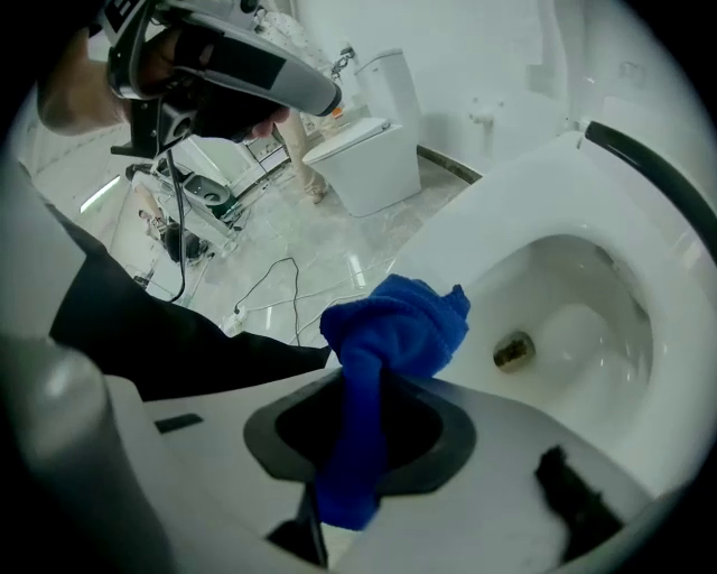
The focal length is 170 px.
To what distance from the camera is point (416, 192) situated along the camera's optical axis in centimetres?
88.5

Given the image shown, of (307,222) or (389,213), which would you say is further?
(307,222)

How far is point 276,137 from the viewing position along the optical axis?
8.581 ft

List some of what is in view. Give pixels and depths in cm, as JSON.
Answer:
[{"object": "blue cloth", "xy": [394, 323], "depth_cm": 10.3}]

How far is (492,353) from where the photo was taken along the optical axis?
0.304 meters

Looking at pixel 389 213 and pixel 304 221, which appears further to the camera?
pixel 304 221

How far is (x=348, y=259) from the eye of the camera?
82.6 centimetres

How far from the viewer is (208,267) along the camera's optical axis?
1.645m

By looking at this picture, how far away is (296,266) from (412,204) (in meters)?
0.750

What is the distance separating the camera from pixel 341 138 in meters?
0.668

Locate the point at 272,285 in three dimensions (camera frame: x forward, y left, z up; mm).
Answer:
(947, 531, 9)

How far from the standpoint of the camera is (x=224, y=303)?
107.0 cm

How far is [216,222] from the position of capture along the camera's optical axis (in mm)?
1451

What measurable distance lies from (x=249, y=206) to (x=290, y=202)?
1.263 m

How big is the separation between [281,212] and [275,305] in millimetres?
1058

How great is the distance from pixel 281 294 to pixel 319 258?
11.39 inches

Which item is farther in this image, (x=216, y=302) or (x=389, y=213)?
(x=216, y=302)

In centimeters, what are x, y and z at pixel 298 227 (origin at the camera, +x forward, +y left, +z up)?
(117.9, 46.8, 44.5)
